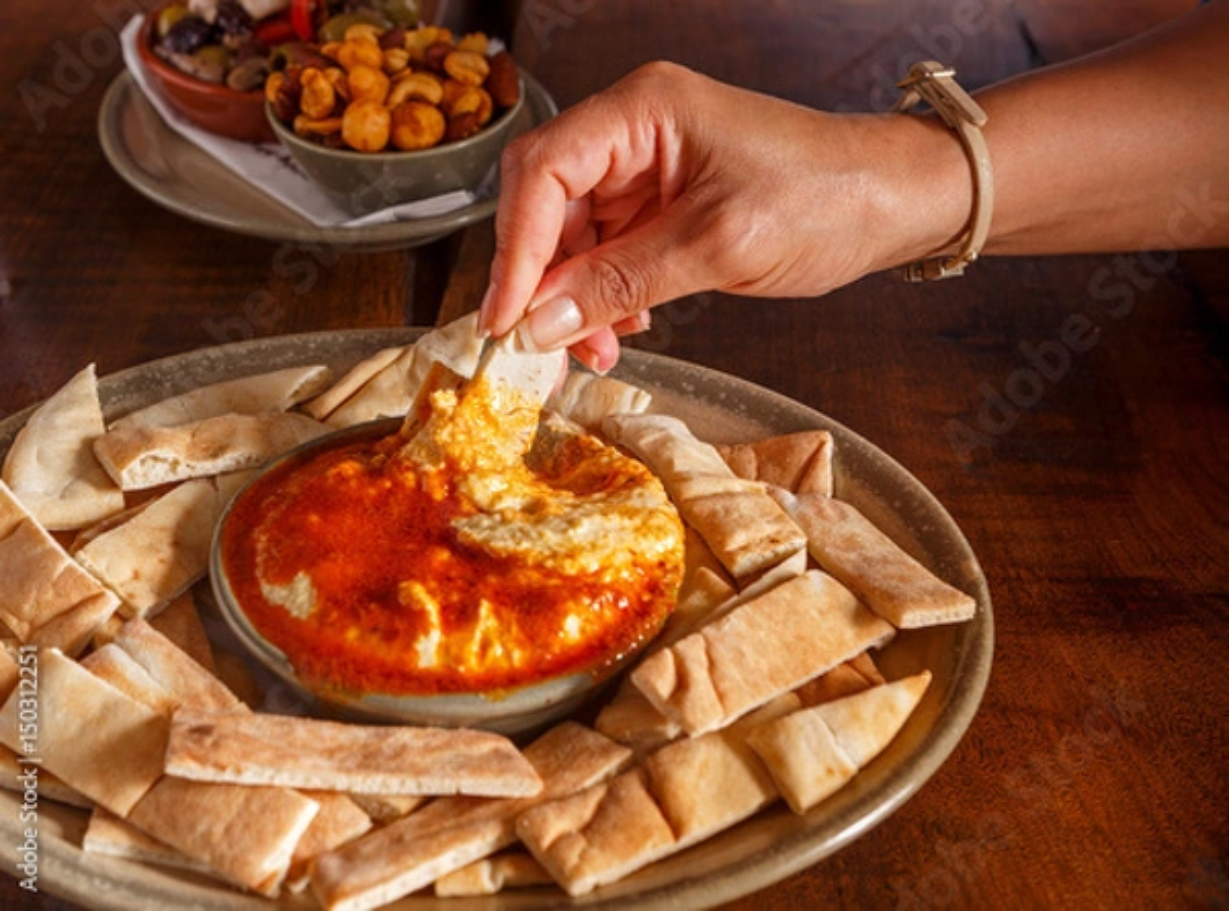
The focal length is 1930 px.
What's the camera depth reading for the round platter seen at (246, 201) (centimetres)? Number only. 81.2
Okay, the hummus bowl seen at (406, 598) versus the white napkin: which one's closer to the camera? hummus bowl
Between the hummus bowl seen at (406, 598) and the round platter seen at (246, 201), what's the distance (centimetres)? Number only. 32.3
